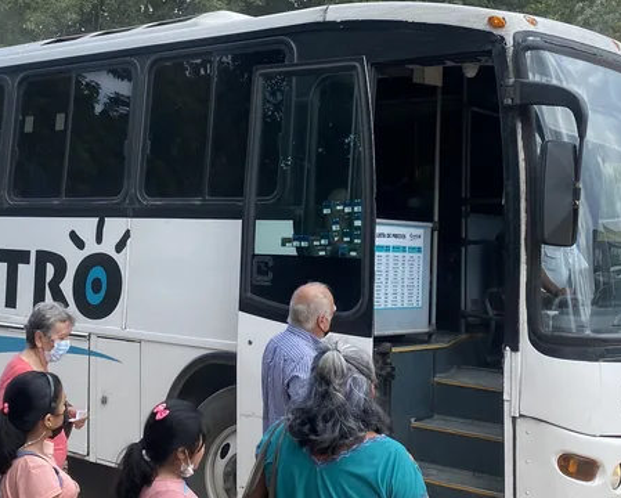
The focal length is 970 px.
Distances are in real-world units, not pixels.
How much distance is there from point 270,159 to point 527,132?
1467mm

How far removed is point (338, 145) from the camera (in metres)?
5.44

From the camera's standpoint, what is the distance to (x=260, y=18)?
6.13 meters

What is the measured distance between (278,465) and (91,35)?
509 centimetres

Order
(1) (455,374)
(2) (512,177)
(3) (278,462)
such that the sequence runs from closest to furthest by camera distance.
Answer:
(3) (278,462)
(2) (512,177)
(1) (455,374)

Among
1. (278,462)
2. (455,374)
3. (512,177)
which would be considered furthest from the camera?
(455,374)

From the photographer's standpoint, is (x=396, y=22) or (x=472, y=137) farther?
(x=472, y=137)

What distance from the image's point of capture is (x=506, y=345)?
16.2ft

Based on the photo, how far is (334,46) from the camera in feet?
18.3

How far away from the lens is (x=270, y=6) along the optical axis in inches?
720

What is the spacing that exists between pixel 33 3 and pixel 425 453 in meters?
13.7

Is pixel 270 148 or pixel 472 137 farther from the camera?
pixel 472 137

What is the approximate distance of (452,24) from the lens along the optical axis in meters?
5.18

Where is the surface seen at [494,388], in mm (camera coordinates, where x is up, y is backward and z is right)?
(-768, -5590, 1016)

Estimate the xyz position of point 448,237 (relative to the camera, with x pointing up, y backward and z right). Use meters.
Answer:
(0.09, -6.80, 0.94)

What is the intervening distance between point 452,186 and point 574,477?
2.52 meters

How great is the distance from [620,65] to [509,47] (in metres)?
1.07

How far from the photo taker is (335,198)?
214 inches

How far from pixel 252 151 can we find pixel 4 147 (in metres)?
2.45

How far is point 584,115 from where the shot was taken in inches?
187

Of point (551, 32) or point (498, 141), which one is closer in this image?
point (551, 32)

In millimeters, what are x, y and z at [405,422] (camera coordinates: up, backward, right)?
(-984, -5697, 537)

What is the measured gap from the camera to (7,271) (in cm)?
699
